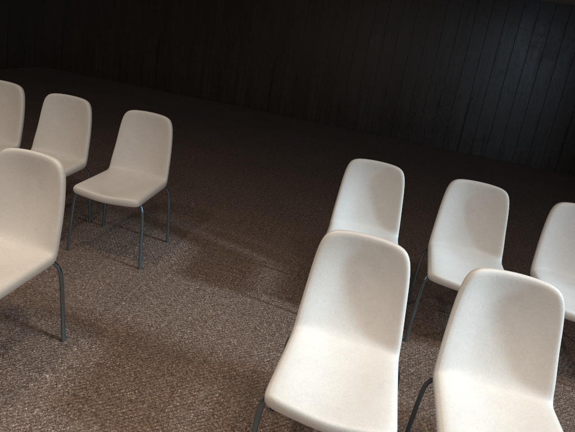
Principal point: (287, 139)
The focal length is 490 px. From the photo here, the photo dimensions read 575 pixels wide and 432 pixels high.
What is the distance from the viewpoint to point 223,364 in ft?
7.95

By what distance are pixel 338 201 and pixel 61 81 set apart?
6749 mm

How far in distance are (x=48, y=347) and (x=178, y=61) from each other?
6830mm

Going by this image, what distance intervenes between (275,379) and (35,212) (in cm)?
140

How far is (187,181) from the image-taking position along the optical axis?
4745mm

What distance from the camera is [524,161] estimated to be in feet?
25.4

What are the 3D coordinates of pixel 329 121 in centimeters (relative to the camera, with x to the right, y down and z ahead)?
(71, -31, 832)

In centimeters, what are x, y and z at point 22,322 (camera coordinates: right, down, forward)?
(-134, 92, 249)

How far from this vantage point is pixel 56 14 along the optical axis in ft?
29.7

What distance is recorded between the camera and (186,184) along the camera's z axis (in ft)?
15.3

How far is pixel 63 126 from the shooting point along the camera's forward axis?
140 inches

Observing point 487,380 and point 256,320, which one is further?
point 256,320

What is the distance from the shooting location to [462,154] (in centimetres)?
780

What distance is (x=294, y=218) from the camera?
4293 millimetres

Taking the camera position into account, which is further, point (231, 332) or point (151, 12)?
point (151, 12)

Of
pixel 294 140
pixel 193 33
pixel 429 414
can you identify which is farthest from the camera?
pixel 193 33

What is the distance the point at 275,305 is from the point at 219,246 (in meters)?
0.77

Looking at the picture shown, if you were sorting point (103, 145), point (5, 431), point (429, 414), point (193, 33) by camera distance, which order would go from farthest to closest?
point (193, 33)
point (103, 145)
point (429, 414)
point (5, 431)

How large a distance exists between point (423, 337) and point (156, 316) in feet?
5.06

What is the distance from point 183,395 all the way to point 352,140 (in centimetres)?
563

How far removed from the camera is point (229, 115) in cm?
782

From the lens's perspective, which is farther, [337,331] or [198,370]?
[198,370]

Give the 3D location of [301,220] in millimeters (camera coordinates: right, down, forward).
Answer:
(119, 701, 4269)
